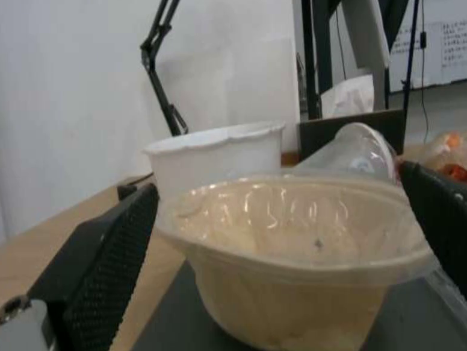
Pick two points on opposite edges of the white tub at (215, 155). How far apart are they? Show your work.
Actual span ≈ 18.4 cm
Opposite edges: (153, 172), (281, 139)
Span in pixels = √((281 - 153)² + (172 - 139)²) = 132 px
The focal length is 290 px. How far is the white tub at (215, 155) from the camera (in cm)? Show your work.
Distance from the camera = focal length × actual span / span in pixels = 290 × 18.4 / 132 = 40.4 cm
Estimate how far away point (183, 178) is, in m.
0.383
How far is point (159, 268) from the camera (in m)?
0.325
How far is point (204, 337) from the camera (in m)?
0.214
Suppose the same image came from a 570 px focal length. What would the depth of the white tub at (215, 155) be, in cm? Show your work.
Distance from the camera = focal length × actual span / span in pixels = 570 × 18.4 / 132 = 79.5 cm
